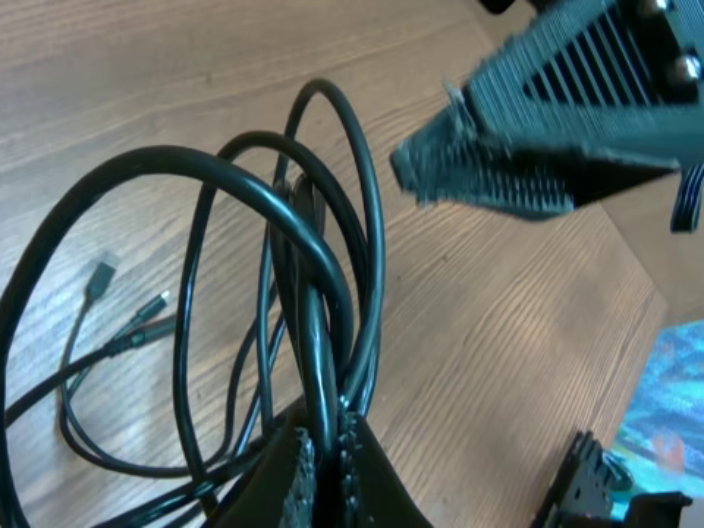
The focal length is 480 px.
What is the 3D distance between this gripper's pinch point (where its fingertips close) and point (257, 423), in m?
0.34

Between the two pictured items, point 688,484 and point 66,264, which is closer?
point 66,264

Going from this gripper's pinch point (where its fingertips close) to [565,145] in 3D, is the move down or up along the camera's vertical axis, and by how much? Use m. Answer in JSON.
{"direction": "up", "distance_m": 0.065}

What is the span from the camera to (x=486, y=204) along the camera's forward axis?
0.585 feet

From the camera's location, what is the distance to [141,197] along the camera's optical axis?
0.42 metres

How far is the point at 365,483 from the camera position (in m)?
0.07

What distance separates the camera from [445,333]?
56.3cm

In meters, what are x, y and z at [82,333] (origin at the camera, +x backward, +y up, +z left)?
(-0.358, -0.054, 0.208)

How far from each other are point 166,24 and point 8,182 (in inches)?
9.56

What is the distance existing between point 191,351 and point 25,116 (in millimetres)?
241

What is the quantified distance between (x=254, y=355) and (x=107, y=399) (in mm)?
124

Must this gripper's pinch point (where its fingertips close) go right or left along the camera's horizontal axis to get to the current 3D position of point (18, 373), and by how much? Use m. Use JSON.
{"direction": "left", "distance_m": 0.233}

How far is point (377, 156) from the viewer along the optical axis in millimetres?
602

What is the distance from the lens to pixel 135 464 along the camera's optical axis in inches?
13.72

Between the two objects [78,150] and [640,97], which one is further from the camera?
[78,150]

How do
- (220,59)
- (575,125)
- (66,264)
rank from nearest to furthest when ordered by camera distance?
(575,125) < (66,264) < (220,59)

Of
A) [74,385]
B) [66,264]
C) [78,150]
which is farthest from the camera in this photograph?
[78,150]

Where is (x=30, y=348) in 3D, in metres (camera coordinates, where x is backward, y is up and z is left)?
(-0.336, -0.061, 0.234)

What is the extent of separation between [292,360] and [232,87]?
300 mm

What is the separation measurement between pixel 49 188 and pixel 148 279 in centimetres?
10.8

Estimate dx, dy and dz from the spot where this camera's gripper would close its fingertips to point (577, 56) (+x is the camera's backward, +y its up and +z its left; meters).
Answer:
(-0.035, 0.090, -0.065)

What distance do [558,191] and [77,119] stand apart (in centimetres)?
40.5

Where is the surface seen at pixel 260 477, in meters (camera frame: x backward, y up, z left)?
(-0.066, -0.030, 0.013)

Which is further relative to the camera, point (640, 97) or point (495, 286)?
point (495, 286)

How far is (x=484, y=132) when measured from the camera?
0.12m

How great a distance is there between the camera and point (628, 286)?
83.0cm

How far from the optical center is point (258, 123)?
0.52 metres
